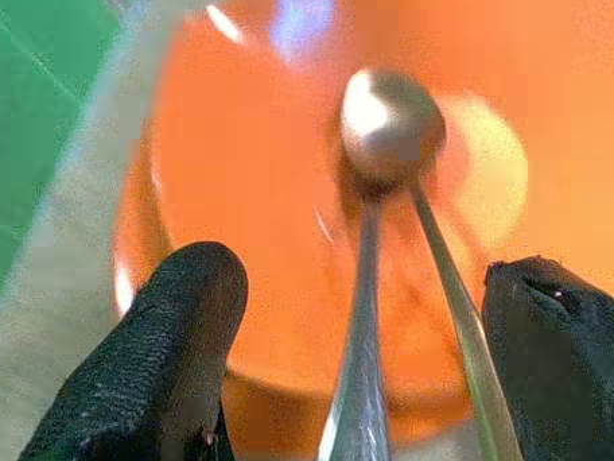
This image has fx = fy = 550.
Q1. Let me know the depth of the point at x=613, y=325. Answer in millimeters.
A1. 72

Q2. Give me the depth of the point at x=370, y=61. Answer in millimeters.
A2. 240

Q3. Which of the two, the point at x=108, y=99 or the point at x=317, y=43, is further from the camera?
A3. point at x=108, y=99

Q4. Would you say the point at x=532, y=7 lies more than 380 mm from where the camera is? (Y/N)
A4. N

